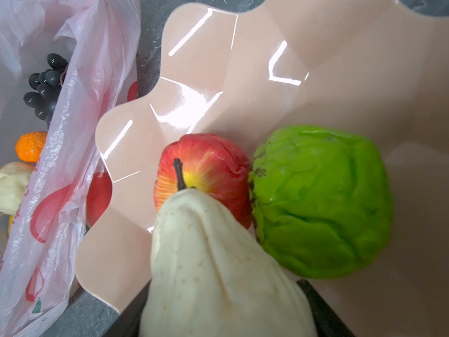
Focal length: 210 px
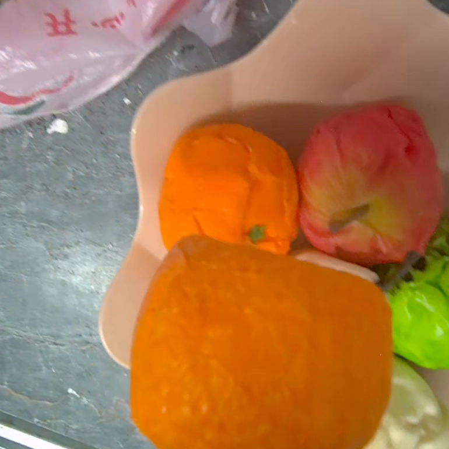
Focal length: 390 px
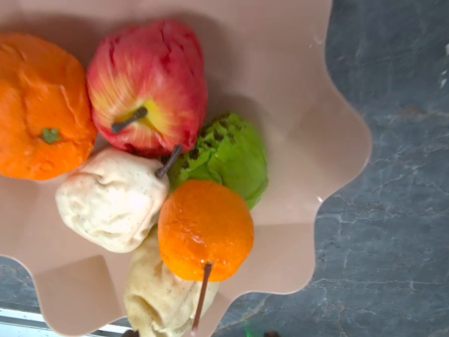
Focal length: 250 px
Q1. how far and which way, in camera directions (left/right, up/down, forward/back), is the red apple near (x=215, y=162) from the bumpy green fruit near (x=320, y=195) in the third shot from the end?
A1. left by 4.4 centimeters, up by 1.4 centimeters, forward by 2.7 centimeters

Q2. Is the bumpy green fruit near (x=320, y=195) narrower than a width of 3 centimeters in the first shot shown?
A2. no

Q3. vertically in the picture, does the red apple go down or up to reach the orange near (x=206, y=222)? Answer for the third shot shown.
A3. down

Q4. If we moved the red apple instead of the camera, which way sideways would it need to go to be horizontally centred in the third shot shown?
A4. right

